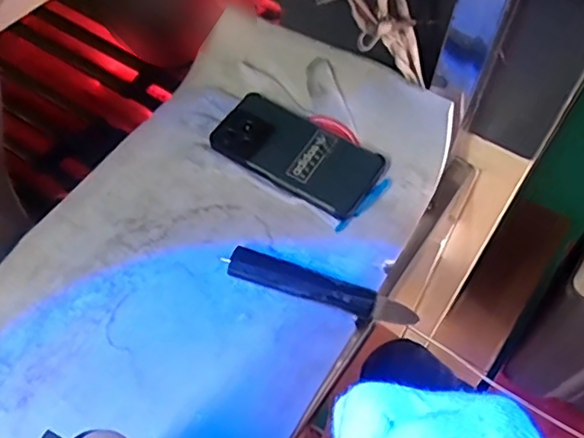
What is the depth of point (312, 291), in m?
0.510
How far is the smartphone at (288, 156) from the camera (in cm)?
58.5
